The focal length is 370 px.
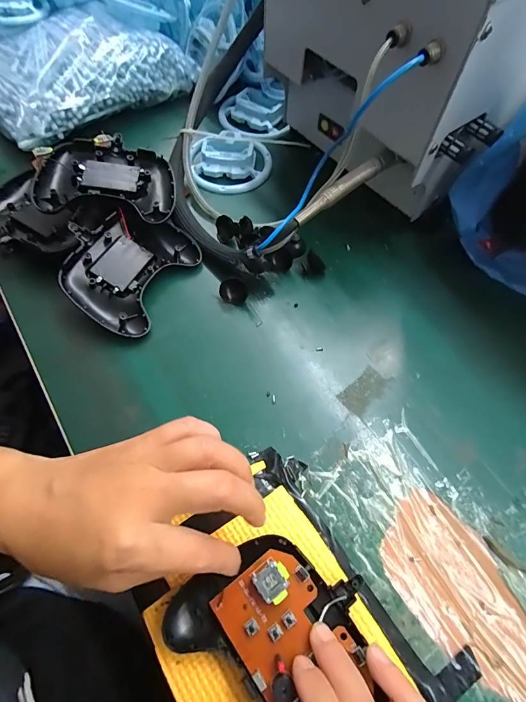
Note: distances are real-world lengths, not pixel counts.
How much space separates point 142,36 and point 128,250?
12.41 inches

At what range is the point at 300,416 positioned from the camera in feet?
1.001

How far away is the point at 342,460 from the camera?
0.950ft

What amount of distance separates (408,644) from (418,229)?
0.369 m

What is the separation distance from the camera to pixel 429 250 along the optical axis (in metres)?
0.398

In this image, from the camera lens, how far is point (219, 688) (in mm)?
214

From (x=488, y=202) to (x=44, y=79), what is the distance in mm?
499

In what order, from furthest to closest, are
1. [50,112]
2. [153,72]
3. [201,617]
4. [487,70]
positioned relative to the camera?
[153,72]
[50,112]
[487,70]
[201,617]

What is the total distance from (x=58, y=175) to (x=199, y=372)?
23.5 centimetres

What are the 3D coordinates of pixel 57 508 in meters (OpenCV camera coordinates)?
(-0.098, 0.075, 0.176)

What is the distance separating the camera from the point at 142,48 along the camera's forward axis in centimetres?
45.7

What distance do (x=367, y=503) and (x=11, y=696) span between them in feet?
0.764

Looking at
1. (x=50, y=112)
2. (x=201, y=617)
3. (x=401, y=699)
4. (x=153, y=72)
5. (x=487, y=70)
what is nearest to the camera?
(x=401, y=699)

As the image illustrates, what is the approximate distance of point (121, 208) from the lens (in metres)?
0.357

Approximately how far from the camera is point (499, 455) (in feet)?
0.973

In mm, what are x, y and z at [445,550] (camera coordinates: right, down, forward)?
(130, 142, 263)

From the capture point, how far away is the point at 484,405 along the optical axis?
31.7 centimetres

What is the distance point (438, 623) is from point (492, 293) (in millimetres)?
297

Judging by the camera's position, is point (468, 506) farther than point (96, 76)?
No

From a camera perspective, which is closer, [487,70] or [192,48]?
[487,70]

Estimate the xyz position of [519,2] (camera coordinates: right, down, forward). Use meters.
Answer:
(0.163, -0.220, 0.234)

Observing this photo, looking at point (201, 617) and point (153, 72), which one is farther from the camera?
point (153, 72)

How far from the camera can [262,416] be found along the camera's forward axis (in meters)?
0.304
